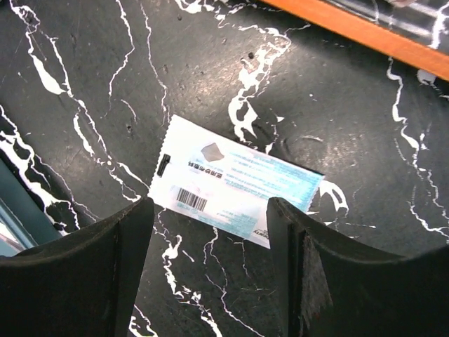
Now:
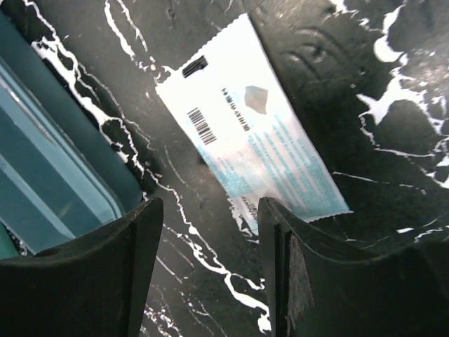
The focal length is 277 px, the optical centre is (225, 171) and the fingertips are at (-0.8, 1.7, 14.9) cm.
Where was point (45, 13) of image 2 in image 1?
[11, 114]
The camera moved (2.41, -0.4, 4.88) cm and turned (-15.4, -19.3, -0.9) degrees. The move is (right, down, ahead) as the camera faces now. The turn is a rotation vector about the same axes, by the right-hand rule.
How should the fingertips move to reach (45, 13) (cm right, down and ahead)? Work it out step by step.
Same point in image 1: (11, 114)
Lens distortion: small
Corrected for the turn = (11, 114) rotated by (15.4, 19.3, 0.9) degrees = (123, 45)
Parallax in x = 123 - 45 = 78 px
Pixels from centre = 123 - 225 = -102 px
Depth = (focal length × move right - pixels from centre × move ahead) / parallax = (277 × 2.41 - (-102) × 4.88) / 78 = (667.57 - (-497.76)) / 78 = 1165.33 / 78 = 14.9 cm
Right of the camera = (x - centre x) × depth / focal length = (45 - 225) × 14.9 / 277 = -9.7 cm
Down from the camera = (y - centre y) × depth / focal length = (13 - 171) × 14.9 / 277 = -8.5 cm
Offset = (right, down, depth) - fingertips = (-9.7, -8.5, 14.9) - (-0.8, 1.7, 14.9) = (-8.9, -10.2, 0.0) cm
Between the fingers? no
